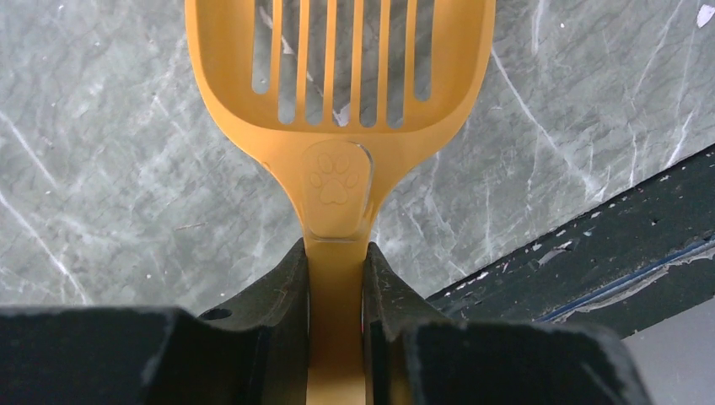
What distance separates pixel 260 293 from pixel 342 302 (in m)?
0.035

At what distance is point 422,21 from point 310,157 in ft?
0.329

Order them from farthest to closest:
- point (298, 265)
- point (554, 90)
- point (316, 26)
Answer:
point (554, 90) > point (316, 26) > point (298, 265)

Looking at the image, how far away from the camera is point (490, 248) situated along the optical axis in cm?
22.5

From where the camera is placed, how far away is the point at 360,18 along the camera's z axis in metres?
0.144

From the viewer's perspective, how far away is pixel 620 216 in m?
0.220

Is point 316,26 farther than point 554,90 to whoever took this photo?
No

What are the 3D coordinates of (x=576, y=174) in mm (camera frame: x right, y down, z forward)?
(125, -17, 206)

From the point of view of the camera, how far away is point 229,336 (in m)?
0.051

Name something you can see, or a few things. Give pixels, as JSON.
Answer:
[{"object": "yellow scoop", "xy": [337, 84]}]

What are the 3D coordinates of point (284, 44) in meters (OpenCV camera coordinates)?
(-0.032, -0.072, 0.163)

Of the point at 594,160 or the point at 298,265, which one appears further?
the point at 594,160

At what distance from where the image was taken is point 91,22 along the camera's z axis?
15.7cm

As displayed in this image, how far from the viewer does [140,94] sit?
6.75 inches

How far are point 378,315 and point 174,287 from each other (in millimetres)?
191

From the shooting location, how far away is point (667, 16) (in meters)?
0.170

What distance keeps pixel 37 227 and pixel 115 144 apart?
0.237 ft

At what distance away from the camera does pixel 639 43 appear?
0.175 m
